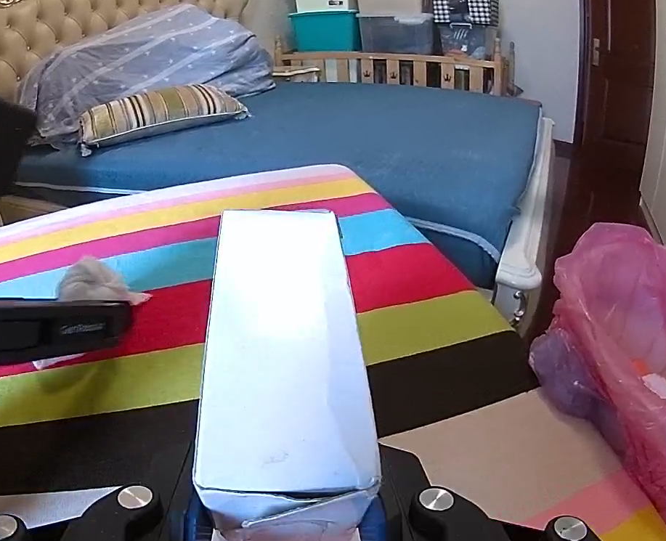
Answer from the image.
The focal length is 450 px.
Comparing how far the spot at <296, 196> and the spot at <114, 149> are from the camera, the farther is the spot at <114, 149>.
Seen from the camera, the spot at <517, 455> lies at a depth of 6.6 inches.
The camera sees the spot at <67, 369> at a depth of 8.4 inches.
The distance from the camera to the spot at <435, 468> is 6.5 inches.
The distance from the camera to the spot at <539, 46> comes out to 124.7 inches.
